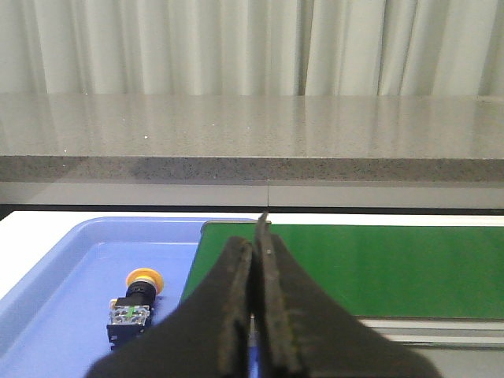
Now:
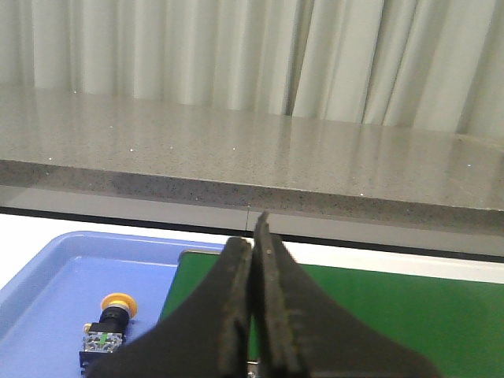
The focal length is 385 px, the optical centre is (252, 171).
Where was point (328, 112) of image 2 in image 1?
[341, 89]
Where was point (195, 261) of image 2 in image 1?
[217, 233]
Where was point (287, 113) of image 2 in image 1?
[299, 94]
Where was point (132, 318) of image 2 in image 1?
[159, 294]
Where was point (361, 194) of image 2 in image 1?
[385, 156]
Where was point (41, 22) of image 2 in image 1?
[46, 27]
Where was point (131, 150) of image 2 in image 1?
[145, 137]
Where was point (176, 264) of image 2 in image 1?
[197, 241]
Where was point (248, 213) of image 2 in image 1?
[268, 187]
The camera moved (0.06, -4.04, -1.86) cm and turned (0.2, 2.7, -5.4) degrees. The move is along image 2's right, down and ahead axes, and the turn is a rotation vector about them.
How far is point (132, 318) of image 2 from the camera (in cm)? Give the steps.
Match in image 1: (159, 294)
Lens distortion: small
Without the rotation = (159, 294) rotated by (-0.2, -2.7, 5.4) degrees = (128, 287)
Parallax in y = 287 - 318 = -31 px
Pixels from centre = 287 - 171 = 116 px
Depth = (focal length · move down - pixels from centre · move ahead) / parallax = (385 · (-4.04) - 116 · (-1.86)) / (-31) = (-1555.4 - (-215.76)) / (-31) = -1339.64 / (-31) = 43.2 cm
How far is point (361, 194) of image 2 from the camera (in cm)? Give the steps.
Match in image 1: (385, 156)
Lens distortion: small
Without the rotation = (385, 156) rotated by (-0.2, -2.7, 5.4) degrees = (366, 169)
Parallax in y = 169 - 194 = -25 px
Pixels from centre = 169 - 171 = -2 px
Depth = (focal length · move down - pixels from centre · move ahead) / parallax = (385 · (-4.04) - (-2) · (-1.86)) / (-25) = (-1555.4 - 3.72) / (-25) = -1559.12 / (-25) = 62.4 cm
